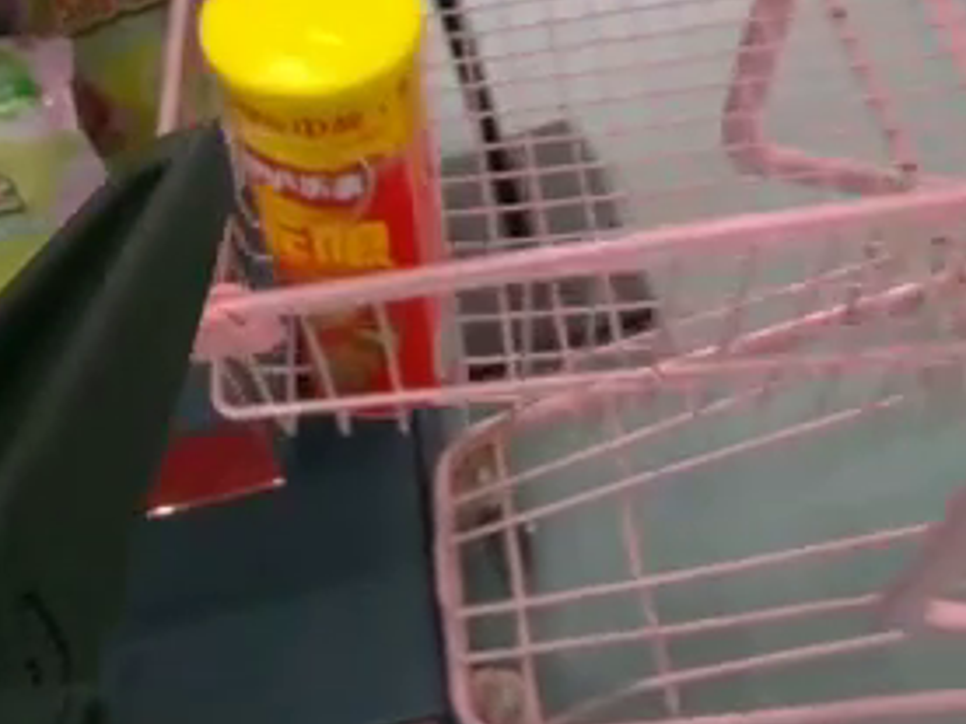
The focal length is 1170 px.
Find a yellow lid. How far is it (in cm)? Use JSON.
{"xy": [313, 19], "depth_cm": 37.4}
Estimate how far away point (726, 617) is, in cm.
99.5
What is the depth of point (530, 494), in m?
1.08
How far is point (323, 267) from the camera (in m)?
0.43
